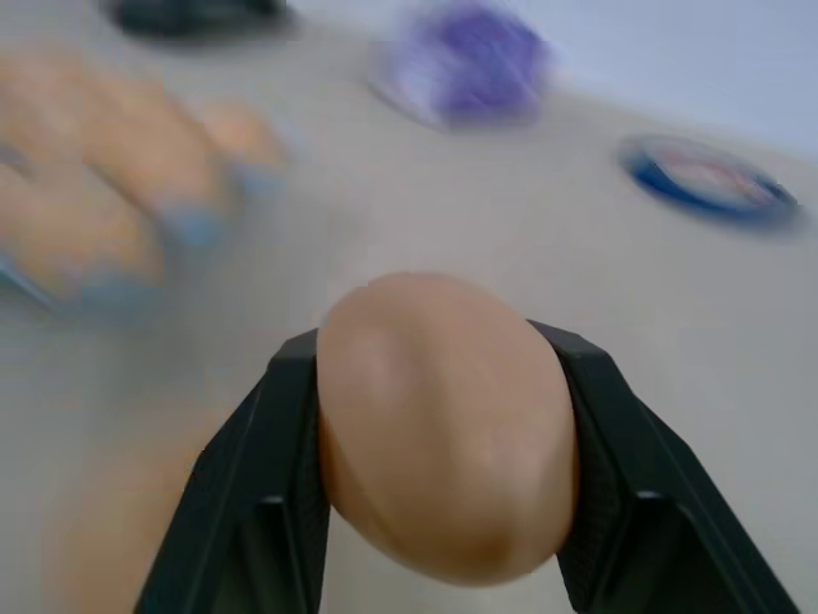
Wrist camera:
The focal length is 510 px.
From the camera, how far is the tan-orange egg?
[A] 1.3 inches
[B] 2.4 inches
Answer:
B
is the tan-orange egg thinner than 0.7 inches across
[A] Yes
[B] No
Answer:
B
